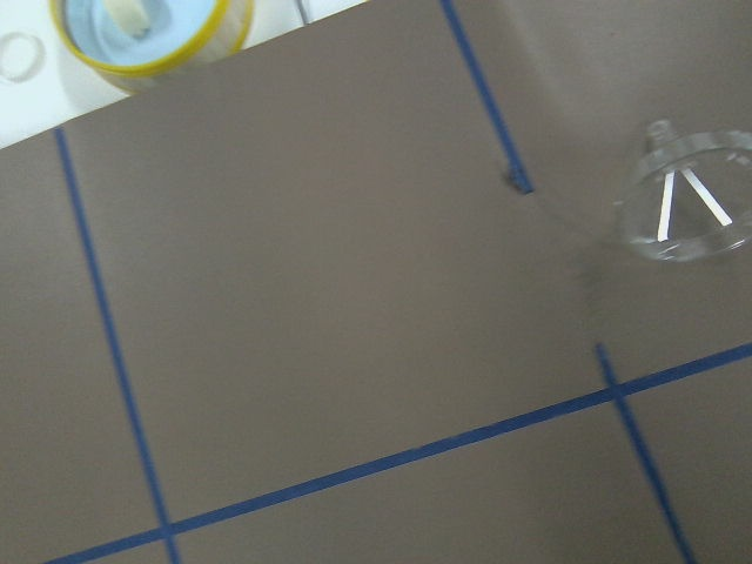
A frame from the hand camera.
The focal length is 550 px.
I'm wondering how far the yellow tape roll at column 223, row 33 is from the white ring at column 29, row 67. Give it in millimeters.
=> 226 mm
